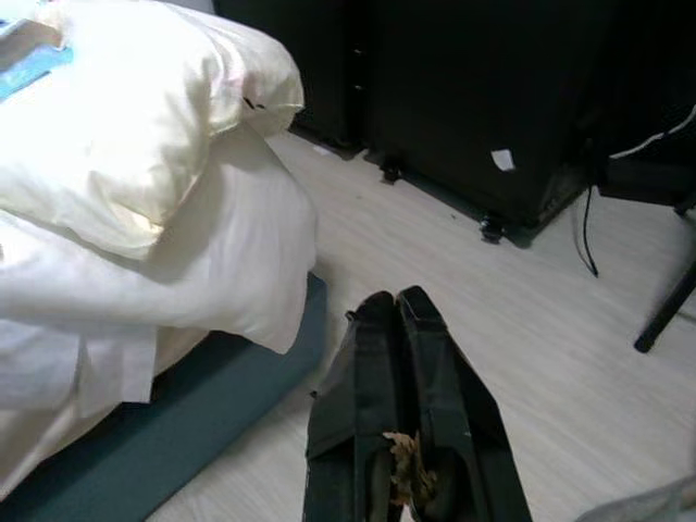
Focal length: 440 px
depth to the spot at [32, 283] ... 0.256 metres
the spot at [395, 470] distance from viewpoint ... 0.065 metres
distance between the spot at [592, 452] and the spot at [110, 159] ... 0.715 metres
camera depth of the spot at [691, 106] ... 0.900 metres
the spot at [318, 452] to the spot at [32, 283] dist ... 0.260 metres
